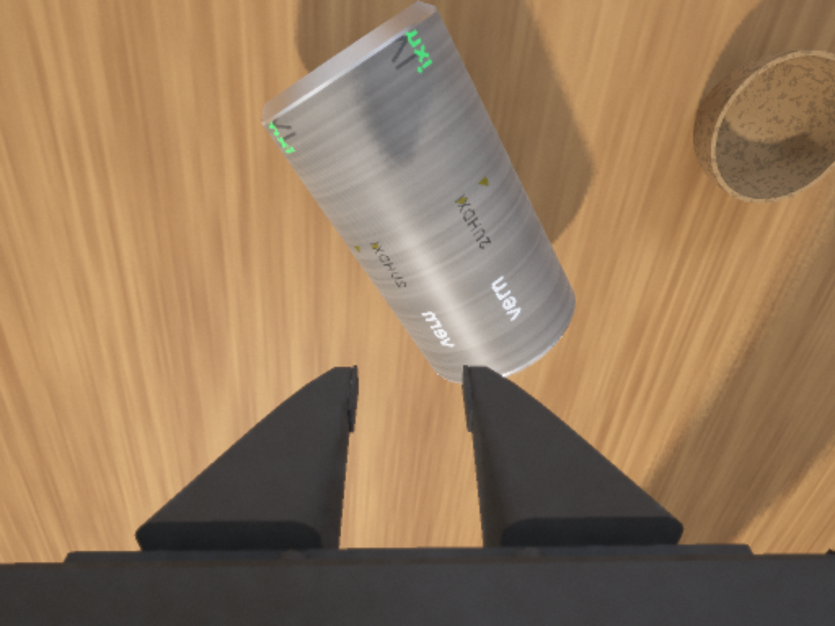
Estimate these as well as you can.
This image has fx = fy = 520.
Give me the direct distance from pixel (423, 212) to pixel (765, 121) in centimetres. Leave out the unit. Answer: 15.5
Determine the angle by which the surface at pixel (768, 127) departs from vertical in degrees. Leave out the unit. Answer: 90
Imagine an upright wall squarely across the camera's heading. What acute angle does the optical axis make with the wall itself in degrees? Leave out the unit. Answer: 29
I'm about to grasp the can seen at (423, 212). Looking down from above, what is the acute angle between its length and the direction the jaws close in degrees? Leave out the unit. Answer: 60
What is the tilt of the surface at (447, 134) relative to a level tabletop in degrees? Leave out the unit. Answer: 34
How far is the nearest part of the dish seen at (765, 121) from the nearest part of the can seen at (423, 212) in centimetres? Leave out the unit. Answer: 6.7
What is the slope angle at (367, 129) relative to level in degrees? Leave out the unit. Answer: 1
